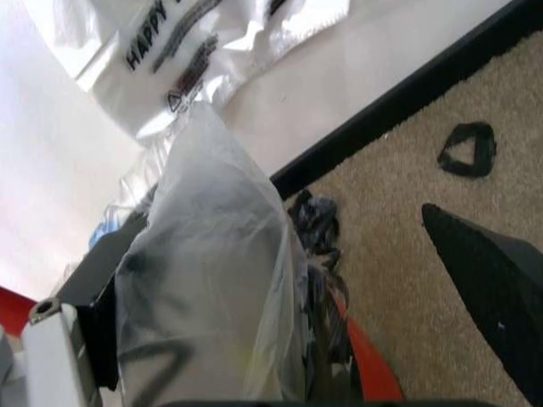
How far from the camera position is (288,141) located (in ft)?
1.548

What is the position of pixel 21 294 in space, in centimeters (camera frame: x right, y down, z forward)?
(-64.9, 17.7, 74.1)

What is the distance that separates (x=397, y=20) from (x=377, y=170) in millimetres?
158

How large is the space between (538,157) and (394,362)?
0.235 meters

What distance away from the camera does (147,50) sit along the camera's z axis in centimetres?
34.4

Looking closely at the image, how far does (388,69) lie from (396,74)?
0.053 ft

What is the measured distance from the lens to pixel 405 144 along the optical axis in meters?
0.433

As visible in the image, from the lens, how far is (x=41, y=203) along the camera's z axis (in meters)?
0.540

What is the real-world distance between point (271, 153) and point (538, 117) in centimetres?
34.3

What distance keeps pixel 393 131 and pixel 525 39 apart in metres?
0.175

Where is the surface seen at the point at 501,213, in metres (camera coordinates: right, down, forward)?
(0.257, 0.009, 0.324)

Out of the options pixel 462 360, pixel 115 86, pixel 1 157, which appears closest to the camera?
pixel 462 360

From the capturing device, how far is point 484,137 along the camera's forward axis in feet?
1.201

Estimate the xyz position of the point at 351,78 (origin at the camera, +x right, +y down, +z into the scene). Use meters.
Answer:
(0.112, -0.131, 0.410)

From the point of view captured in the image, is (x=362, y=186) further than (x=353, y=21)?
Yes

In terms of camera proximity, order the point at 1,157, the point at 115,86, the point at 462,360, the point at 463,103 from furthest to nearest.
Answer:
the point at 1,157 → the point at 463,103 → the point at 115,86 → the point at 462,360

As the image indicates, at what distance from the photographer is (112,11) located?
31.5 cm

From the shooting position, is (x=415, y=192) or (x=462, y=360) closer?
(x=462, y=360)

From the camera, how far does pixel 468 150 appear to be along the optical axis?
1.224ft

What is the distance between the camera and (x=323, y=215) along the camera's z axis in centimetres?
47.0

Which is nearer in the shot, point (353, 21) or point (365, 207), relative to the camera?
point (353, 21)

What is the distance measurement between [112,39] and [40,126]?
0.707 ft

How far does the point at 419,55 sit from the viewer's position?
0.393 m
